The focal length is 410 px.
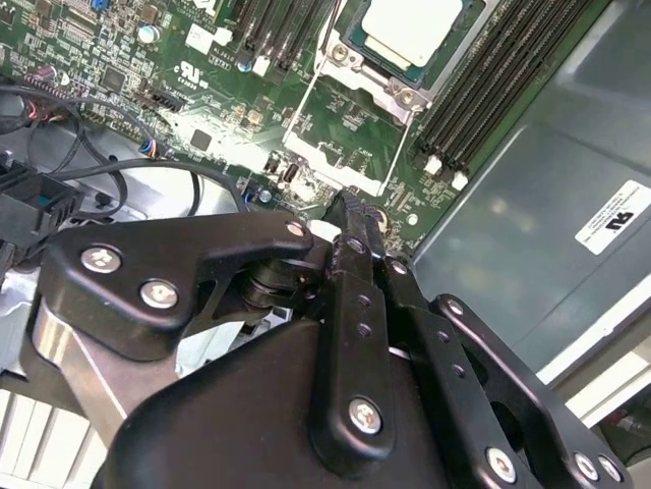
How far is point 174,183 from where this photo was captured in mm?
278

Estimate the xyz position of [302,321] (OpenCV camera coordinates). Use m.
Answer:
(-0.004, 0.017, 0.086)

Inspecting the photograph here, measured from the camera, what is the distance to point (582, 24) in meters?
0.221

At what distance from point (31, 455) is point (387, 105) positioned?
0.486 meters

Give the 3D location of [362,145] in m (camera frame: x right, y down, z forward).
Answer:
(0.025, -0.061, 0.254)

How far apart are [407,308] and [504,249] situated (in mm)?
128

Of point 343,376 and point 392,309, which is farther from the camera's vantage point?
point 392,309

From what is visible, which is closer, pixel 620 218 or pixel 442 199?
pixel 620 218

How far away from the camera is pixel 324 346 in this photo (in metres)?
0.077

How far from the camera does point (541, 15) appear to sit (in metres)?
0.219

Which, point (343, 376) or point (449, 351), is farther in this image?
point (449, 351)

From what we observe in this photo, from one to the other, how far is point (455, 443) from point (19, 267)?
23.0 centimetres

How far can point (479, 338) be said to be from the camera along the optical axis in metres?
0.109

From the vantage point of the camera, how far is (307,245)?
0.363 feet

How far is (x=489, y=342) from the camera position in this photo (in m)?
0.109

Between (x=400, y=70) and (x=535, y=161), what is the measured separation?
9.0cm

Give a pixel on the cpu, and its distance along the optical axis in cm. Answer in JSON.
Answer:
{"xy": [412, 29], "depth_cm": 21.5}

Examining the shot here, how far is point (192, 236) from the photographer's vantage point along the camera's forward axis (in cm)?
8.8
